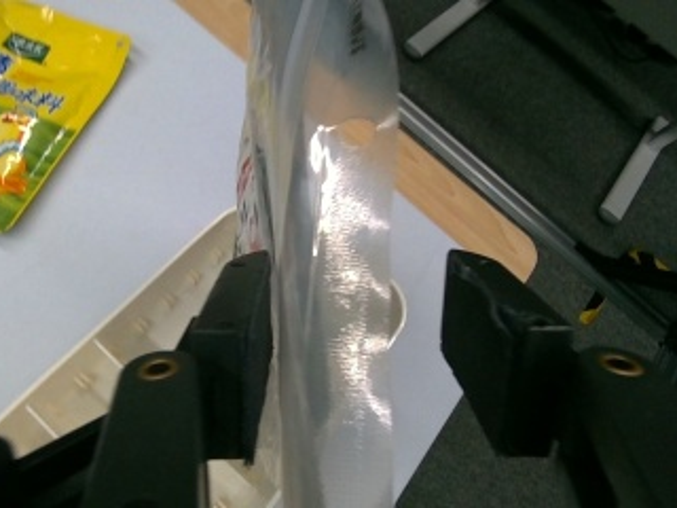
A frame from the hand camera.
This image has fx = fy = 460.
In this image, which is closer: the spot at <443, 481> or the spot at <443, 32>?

the spot at <443, 481>

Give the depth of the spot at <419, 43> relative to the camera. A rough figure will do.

146cm

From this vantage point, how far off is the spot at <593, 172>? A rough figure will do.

152cm

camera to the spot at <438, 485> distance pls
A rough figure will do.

108cm

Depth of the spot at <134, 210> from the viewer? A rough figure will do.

36cm

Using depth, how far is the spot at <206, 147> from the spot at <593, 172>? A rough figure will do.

148cm

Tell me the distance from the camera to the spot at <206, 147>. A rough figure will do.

40cm

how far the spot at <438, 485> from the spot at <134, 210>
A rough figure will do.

101cm

